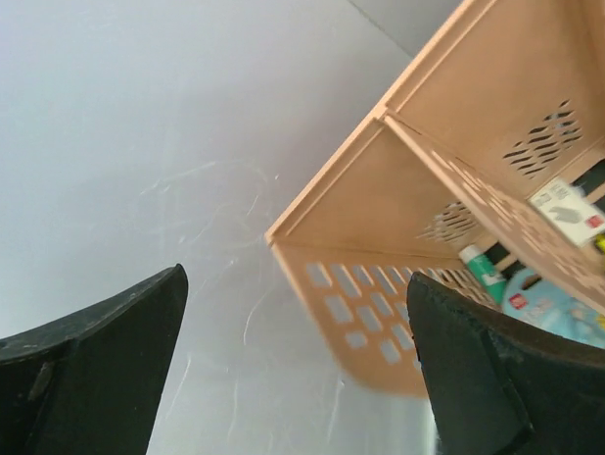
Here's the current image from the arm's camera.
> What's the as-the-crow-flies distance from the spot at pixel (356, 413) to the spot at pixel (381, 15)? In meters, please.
Approx. 0.361 m
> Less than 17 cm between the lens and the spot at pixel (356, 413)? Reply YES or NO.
NO
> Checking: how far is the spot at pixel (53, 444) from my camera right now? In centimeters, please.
Approx. 7.3 cm
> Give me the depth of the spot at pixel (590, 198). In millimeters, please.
Approx. 324 mm
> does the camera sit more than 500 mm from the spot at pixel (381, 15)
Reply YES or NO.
NO
